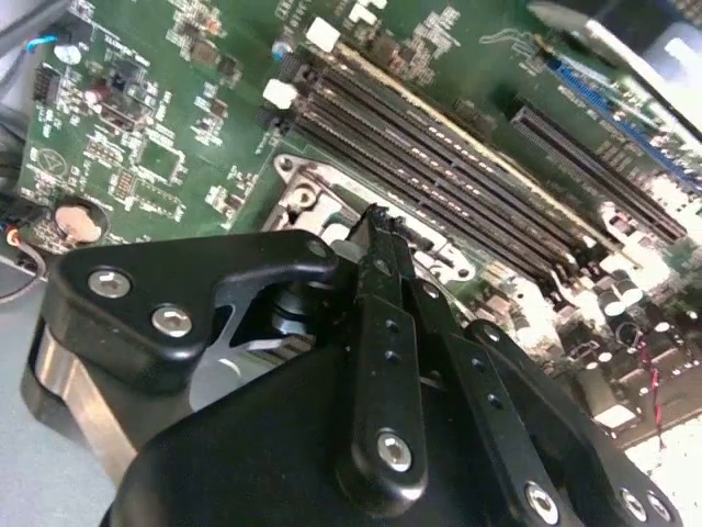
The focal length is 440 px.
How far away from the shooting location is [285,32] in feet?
0.484

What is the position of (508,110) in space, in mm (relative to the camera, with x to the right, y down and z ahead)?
(58, -55, 156)

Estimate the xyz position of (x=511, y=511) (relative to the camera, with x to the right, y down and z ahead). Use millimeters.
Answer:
(23, 36, 61)

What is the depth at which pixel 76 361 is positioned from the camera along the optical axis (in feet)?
0.226

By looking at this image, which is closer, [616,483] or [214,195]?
[616,483]

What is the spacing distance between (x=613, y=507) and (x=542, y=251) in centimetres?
12.8

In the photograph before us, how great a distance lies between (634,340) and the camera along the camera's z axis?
7.71 inches

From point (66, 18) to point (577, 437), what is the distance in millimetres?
199

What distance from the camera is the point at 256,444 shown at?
2.43 inches

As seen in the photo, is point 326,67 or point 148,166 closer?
point 326,67

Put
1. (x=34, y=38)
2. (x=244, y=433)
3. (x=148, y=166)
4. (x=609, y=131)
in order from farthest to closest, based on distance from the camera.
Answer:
1. (x=148, y=166)
2. (x=609, y=131)
3. (x=34, y=38)
4. (x=244, y=433)

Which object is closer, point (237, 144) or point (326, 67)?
point (326, 67)

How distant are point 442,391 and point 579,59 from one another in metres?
0.086

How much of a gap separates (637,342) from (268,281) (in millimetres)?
183

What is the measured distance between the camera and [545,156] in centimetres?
16.7

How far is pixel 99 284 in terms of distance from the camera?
70 millimetres

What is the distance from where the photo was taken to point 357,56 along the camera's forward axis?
4.81 inches

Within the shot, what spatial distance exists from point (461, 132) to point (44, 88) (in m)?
0.155

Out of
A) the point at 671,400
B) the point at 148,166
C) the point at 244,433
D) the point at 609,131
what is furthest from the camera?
the point at 671,400

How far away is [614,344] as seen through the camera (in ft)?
0.717

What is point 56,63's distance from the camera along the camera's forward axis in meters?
0.160

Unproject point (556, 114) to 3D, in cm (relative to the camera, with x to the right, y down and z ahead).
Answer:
(7.6, -5.3, 15.7)

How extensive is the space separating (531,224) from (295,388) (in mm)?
140
